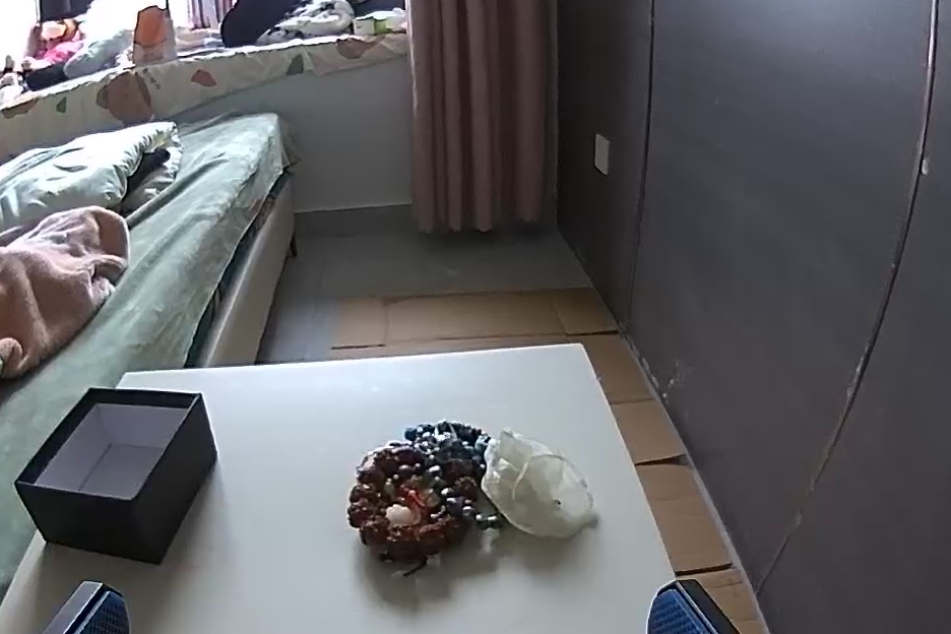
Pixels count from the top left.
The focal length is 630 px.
Camera-to-white flower at 539,489 range? (in centimetres) Looking through the camera, the white flower at 539,489 is about 38.7 cm away.
Camera-to-white table at 276,624 range? (in centimetres) Looking through the camera, the white table at 276,624 is about 34.9 cm away.
The white flower at 539,489 — how long is it? (in centimetres) The longest visible dimension of the white flower at 539,489 is 8.3 cm.
